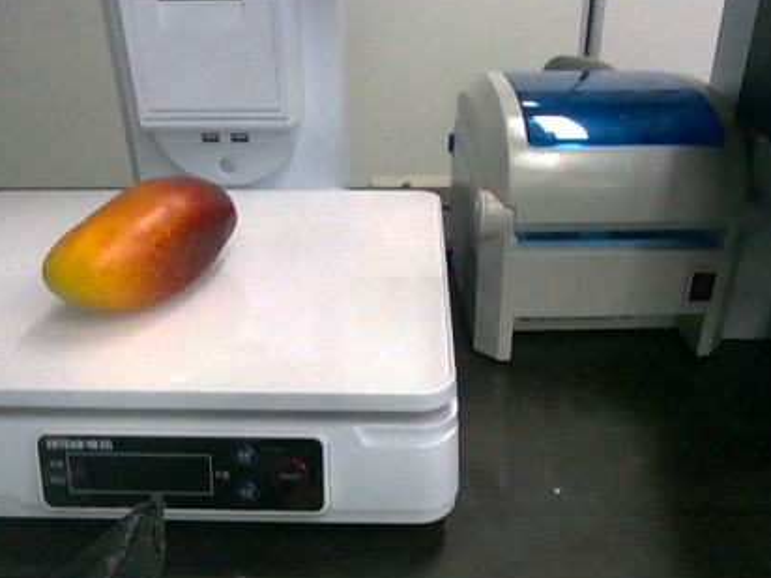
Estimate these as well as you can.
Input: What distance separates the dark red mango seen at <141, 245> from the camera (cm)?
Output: Around 37.7 cm.
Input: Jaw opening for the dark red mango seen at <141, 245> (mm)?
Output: Close to 58 mm.
